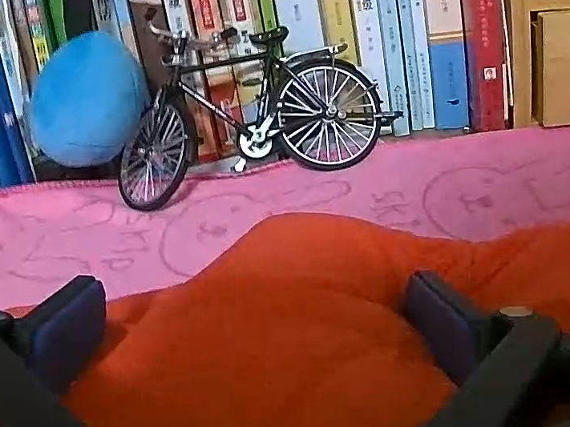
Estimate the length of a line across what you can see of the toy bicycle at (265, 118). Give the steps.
True size ≈ 14.9 cm
Edge pixels: (141, 118), (394, 118)
Apparent size = 394 − 141 = 253 px
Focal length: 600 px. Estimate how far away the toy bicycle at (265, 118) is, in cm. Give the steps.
Depth = focal length × true size / apparent size = 600 × 14.9 / 253 = 35.3 cm
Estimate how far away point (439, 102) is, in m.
0.36
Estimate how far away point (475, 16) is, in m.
0.32
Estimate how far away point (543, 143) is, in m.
0.32
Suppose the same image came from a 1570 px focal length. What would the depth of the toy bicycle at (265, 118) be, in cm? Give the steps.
Depth = focal length × true size / apparent size = 1570 × 14.9 / 253 = 92.5 cm
